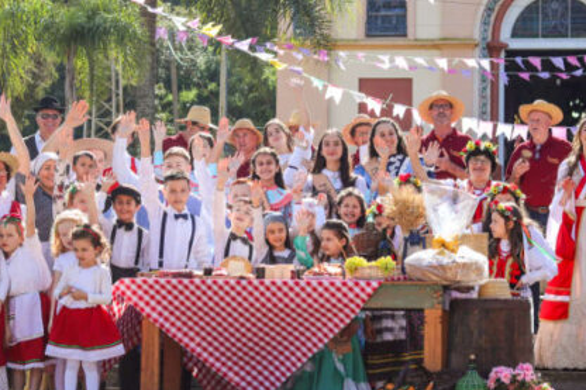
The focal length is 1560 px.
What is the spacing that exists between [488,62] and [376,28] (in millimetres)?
2197

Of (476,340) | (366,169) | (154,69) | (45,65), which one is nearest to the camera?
(476,340)

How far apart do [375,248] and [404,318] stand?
739 mm

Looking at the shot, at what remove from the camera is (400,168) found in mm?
13269

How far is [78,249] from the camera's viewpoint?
35.8 ft

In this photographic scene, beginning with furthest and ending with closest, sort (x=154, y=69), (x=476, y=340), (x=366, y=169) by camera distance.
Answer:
(x=154, y=69) → (x=366, y=169) → (x=476, y=340)

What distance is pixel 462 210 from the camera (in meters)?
10.8

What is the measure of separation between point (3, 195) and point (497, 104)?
18.0 m

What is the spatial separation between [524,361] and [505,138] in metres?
17.9

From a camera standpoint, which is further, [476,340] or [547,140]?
[547,140]

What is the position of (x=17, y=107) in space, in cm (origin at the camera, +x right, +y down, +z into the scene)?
(-716, -227, 4057)

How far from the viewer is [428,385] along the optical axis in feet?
33.9

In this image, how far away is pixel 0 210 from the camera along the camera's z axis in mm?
11619

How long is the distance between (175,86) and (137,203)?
38.6m

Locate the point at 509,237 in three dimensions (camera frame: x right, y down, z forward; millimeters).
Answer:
(1614, 315, 11638)

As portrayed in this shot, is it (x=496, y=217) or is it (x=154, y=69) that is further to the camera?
(x=154, y=69)

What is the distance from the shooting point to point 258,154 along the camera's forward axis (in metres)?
13.1

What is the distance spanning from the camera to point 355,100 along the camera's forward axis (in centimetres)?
2861

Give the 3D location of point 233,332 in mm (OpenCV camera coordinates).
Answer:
(-411, 947, 10714)

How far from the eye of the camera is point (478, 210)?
39.6ft

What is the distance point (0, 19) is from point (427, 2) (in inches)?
325

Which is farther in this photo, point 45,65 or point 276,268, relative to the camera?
point 45,65

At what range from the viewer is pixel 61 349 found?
10.8 meters
